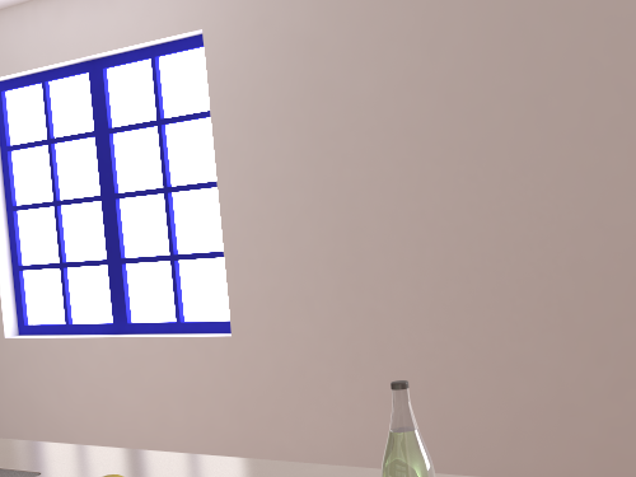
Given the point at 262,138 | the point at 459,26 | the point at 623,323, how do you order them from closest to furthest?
the point at 623,323
the point at 459,26
the point at 262,138

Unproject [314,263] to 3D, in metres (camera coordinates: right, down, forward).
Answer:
(-0.01, 0.11, 4.92)

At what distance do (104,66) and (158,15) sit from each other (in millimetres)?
549

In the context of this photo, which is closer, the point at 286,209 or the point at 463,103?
the point at 463,103

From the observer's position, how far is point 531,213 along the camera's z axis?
4.26 metres

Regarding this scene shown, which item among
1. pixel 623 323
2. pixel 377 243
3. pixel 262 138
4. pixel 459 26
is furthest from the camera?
pixel 262 138

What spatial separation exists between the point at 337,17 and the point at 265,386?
1.69 m

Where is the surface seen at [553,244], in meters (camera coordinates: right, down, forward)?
(0.88, 0.02, 4.22)

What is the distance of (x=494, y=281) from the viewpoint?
4.38m

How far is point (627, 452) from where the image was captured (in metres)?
4.10

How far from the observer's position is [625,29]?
398 cm

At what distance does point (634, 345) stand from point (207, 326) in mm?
2198

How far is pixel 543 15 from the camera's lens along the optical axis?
13.7 feet

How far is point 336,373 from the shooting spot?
16.1 feet

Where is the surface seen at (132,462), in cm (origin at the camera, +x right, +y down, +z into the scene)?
(-36, 44, 221)

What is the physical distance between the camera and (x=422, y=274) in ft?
15.0

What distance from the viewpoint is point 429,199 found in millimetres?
4537

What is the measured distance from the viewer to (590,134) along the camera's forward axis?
161 inches

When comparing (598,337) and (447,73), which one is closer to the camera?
(598,337)

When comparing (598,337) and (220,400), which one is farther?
(220,400)

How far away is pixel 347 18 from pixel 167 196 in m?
1.42

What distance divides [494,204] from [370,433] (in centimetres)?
116

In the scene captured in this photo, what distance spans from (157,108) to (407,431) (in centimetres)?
438
